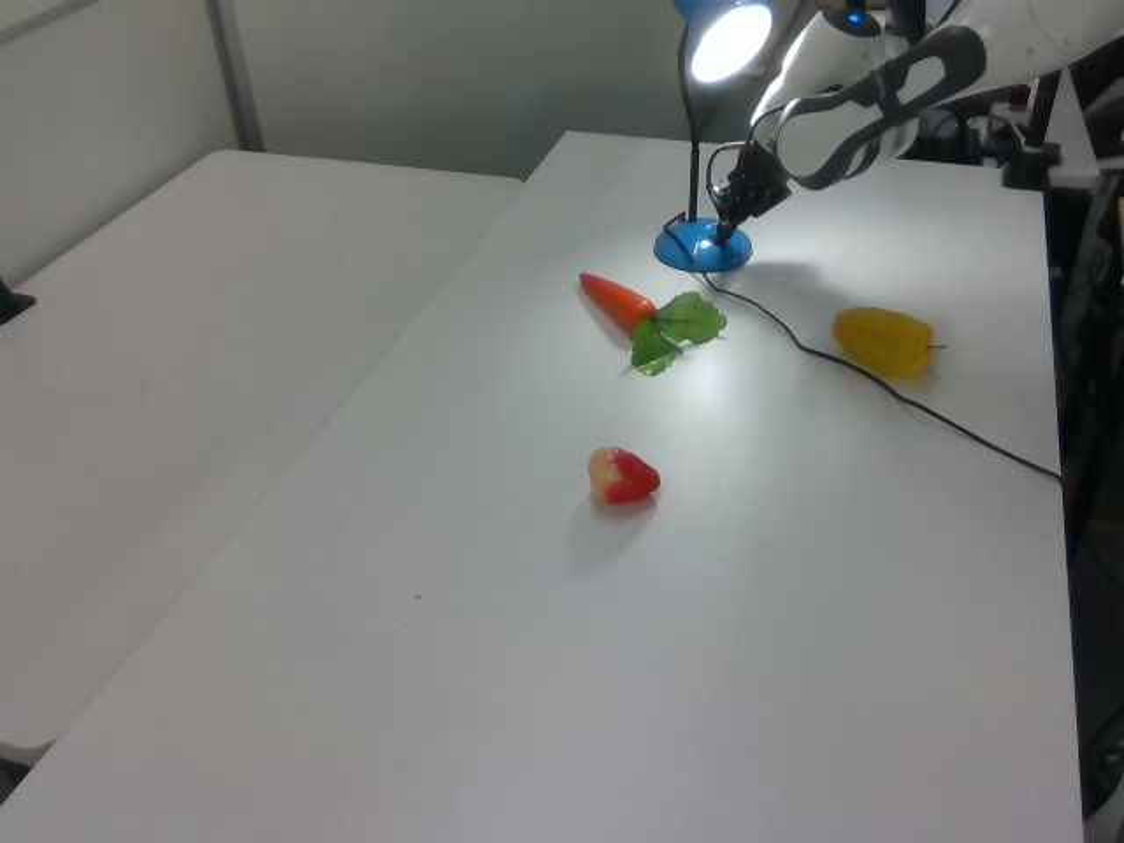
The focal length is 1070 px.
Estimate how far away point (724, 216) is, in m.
1.421
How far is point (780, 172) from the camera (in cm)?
133.5
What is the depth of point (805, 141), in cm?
114.4
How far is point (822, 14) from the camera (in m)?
1.190
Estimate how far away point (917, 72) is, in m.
1.043
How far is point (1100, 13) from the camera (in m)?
0.945
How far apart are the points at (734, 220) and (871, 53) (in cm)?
31.0
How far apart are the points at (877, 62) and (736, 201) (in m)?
0.273
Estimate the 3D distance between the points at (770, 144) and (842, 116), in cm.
18.9
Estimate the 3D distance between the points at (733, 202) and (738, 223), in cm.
4.1
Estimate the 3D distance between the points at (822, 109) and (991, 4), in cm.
18.9
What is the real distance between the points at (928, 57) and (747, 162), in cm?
33.4
